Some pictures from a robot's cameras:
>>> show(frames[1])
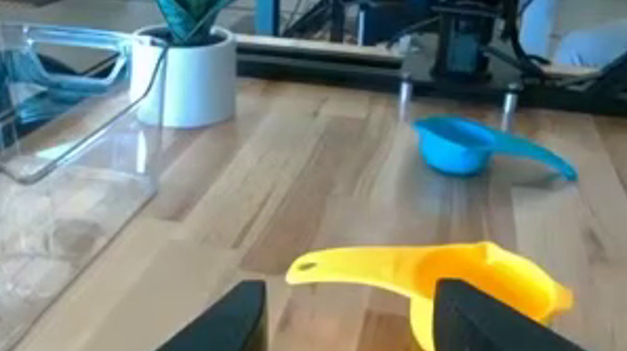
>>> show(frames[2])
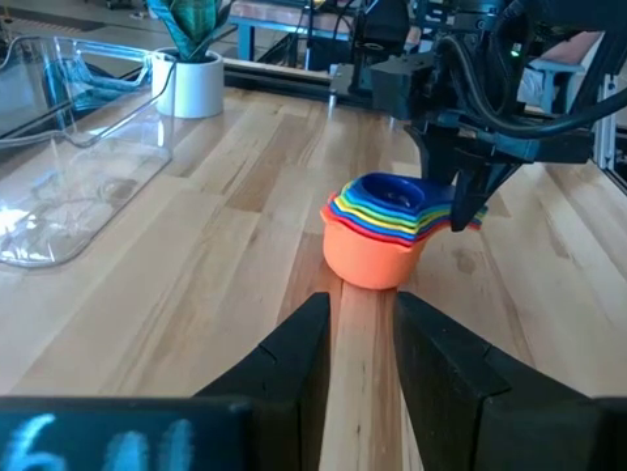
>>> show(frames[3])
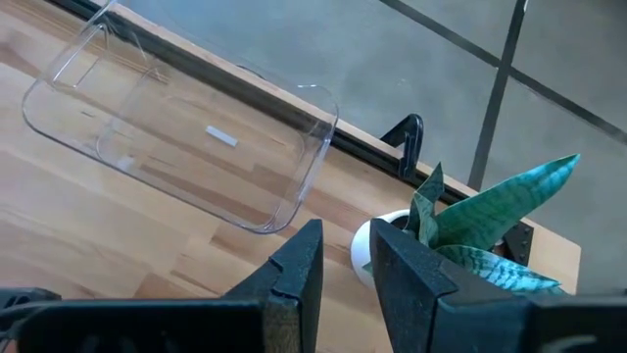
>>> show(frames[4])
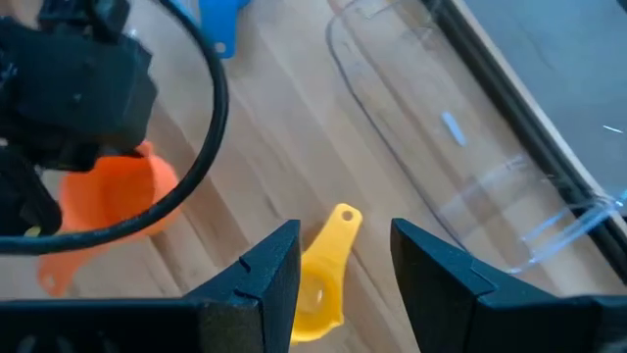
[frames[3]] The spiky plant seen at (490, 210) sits 28 centimeters from the camera.
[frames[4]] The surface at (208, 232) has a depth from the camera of 34 centimeters.
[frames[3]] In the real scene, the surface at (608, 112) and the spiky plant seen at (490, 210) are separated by 234 centimeters, point to point.
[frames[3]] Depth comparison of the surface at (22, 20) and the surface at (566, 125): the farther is the surface at (566, 125).
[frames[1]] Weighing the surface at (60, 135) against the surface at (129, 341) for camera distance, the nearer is the surface at (129, 341).
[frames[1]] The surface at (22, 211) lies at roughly 33 centimeters from the camera.
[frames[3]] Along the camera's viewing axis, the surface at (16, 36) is 38 centimeters out.
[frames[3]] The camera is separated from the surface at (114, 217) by 35 centimeters.
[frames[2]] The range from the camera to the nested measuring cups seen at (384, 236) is 30 centimeters.
